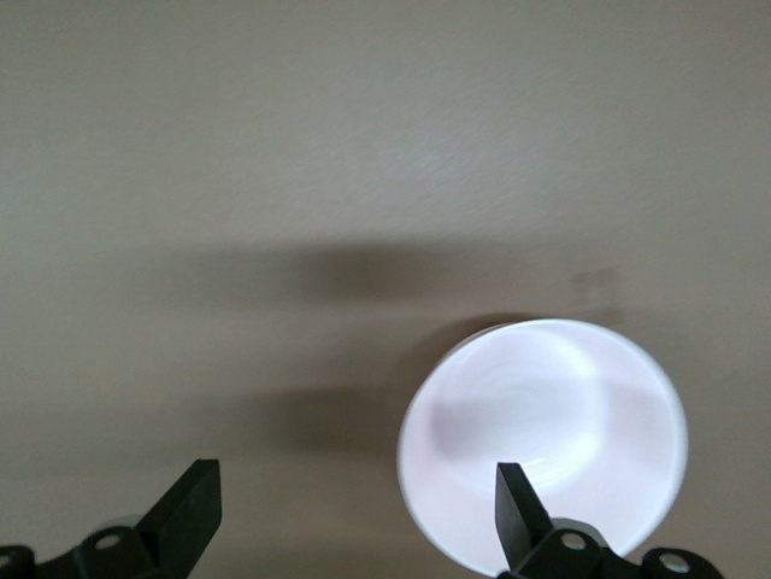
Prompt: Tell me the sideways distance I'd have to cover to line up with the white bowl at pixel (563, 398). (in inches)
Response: Something like 3.9 inches right.

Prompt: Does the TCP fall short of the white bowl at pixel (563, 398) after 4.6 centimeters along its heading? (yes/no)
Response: yes

